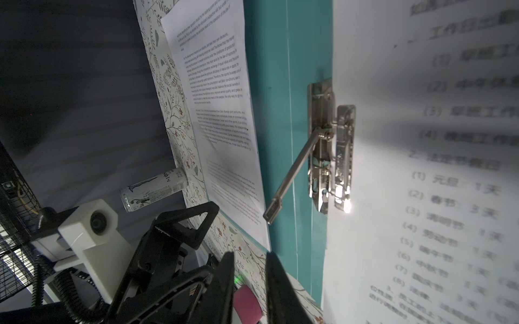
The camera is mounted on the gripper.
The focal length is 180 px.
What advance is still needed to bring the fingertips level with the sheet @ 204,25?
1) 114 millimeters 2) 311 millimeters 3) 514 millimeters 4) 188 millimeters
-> 4
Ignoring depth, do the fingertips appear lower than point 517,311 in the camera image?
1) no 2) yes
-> 1
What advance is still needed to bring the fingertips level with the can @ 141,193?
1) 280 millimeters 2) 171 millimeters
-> 1
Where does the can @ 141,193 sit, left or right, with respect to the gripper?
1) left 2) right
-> 1
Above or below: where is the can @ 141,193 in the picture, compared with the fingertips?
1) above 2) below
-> 1
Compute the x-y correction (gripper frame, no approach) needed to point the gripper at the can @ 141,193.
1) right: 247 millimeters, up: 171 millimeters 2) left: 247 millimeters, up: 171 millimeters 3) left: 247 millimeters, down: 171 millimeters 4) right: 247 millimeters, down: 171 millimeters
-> 3
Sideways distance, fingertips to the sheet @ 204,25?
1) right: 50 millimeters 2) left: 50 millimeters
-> 2
